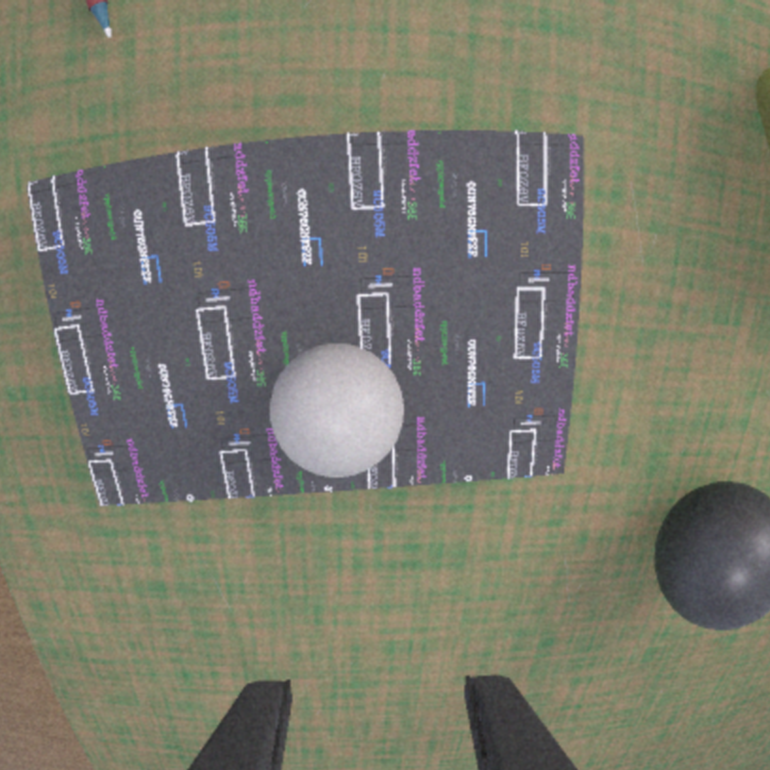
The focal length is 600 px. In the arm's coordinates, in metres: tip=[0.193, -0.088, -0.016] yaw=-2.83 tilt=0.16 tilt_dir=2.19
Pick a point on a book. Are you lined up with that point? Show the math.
Book: pixel (299, 270)
Going straight down, the gripper lands at: (358, 468)
Gap right in the image ≈ -0.014 m
Gap up in the image ≈ 0.051 m
Image right, in the arm's axes = (cos(yaw), sin(yaw)) = (cos(-2.83), sin(-2.83)) = (-0.952, -0.307)
Image up, in the arm's axes = (-sin(yaw), cos(yaw)) = (0.307, -0.952)
Move = gap right × image right + gap up × image up = -0.014 × (-0.952, -0.307) + 0.051 × (0.307, -0.952) = (0.029, -0.044) m
Goal = tip + move = (0.193, -0.088) + (0.029, -0.044) = (0.222, -0.132) m
Distance to move = √(0.029² + (-0.044)²) = 0.053 m
Lined up (within 0.02 m)? 0.053 ≥ 0.02, so no
